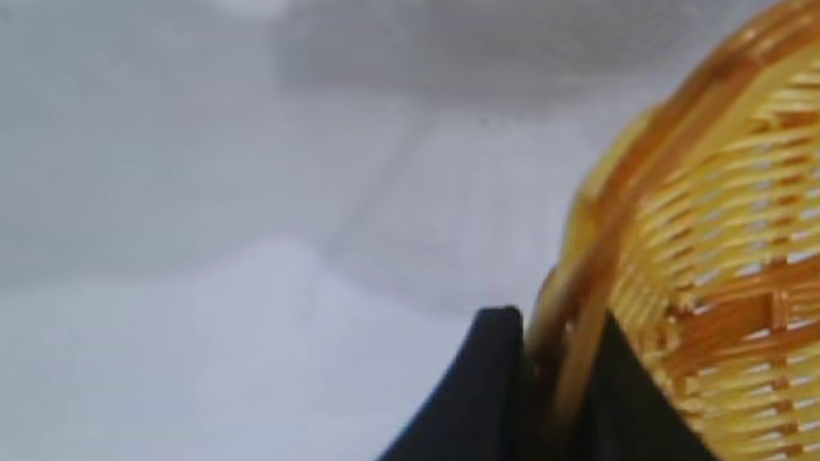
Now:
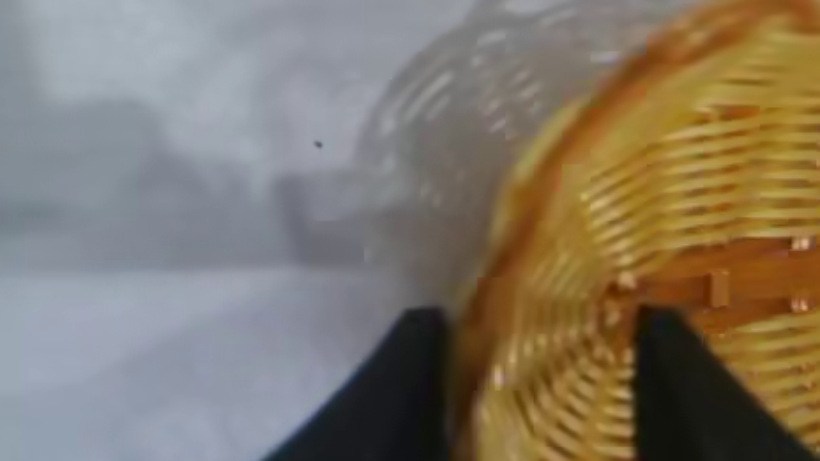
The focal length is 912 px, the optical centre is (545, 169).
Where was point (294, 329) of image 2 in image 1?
[480, 232]
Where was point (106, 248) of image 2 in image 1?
[368, 214]
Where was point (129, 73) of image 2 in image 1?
[353, 118]
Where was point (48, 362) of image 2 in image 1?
[356, 281]
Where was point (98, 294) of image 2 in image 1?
[371, 239]
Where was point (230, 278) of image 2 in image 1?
[437, 213]
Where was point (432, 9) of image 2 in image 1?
[513, 21]
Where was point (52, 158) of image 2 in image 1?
[328, 175]
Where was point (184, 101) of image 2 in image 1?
[386, 124]
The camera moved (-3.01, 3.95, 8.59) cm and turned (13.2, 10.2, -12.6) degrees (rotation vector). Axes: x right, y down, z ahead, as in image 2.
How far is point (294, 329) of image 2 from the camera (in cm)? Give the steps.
Match in image 1: (480, 232)
Lens distortion: small
With the camera's turn undone = (480, 232) rotated by (-13.2, -10.2, 12.6) degrees = (270, 419)
Shift in y = 419 - 329 = 90 px
Pixels from centre = 419 - 169 = 250 px
Depth = (focal length · move down - pixels from centre · move ahead) / shift = (912 · 3.95 - 250 · 8.59) / 90 = (3602.4 - 2147.5) / 90 = 1454.9 / 90 = 16.2 cm
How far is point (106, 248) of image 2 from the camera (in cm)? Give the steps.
Match in image 1: (368, 214)
Lens distortion: small
With the camera's turn undone = (368, 214) rotated by (-13.2, -10.2, 12.6) degrees = (152, 375)
Shift in y = 375 - 248 = 127 px
Pixels from centre = 375 - 169 = 206 px
Depth = (focal length · move down - pixels from centre · move ahead) / shift = (912 · 3.95 - 206 · 8.59) / 127 = (3602.4 - 1769.54) / 127 = 1832.86 / 127 = 14.4 cm
